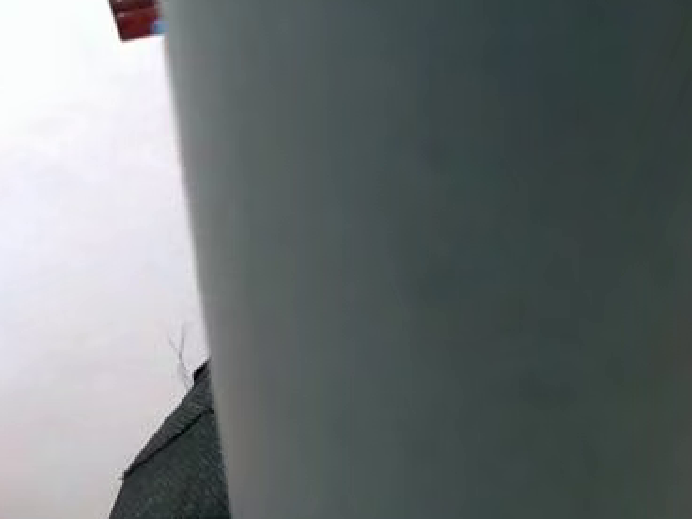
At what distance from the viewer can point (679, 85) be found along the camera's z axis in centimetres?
3.7

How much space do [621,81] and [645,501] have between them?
0.028 meters

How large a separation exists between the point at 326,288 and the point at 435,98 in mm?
14

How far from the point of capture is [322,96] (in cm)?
4.3

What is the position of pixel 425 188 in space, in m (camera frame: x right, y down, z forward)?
(0.005, -0.004, 0.042)

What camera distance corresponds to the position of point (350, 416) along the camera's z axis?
0.051m

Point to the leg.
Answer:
(529, 228)

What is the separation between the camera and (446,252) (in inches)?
1.70

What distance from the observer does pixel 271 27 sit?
43mm

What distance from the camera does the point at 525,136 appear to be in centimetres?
3.9

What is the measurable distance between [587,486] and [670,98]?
0.025 metres

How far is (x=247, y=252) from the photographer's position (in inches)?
2.02

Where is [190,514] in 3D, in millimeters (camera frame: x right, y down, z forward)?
(-13, 22, 67)

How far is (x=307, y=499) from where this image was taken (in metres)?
0.056
